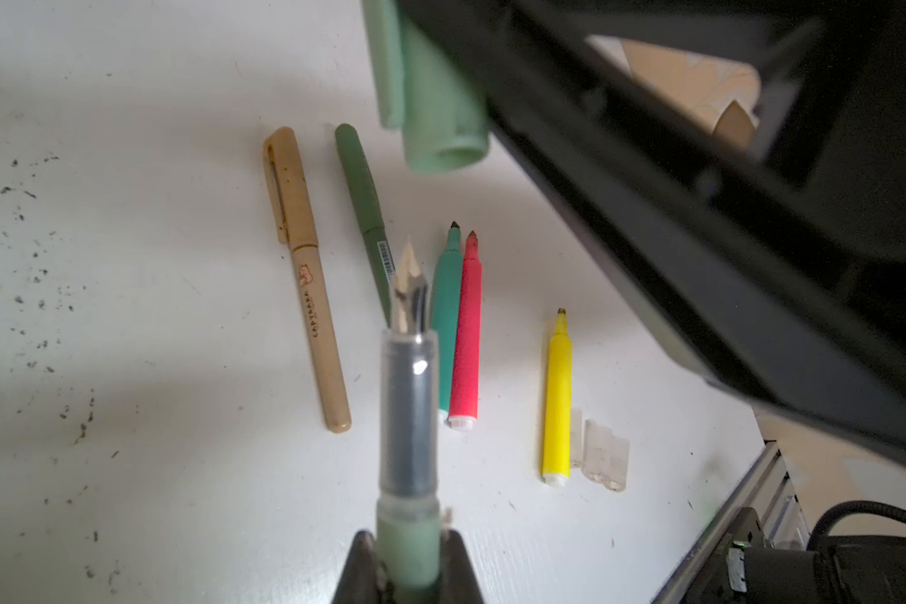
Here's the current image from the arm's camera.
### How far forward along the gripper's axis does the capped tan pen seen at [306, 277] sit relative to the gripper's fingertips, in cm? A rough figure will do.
11 cm

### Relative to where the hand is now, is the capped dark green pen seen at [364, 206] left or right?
left

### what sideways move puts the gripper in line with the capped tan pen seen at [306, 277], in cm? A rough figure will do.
left 5 cm

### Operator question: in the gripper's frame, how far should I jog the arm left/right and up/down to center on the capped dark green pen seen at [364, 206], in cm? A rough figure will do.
left 2 cm, then up 4 cm

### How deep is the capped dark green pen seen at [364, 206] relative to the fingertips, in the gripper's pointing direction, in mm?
159 mm

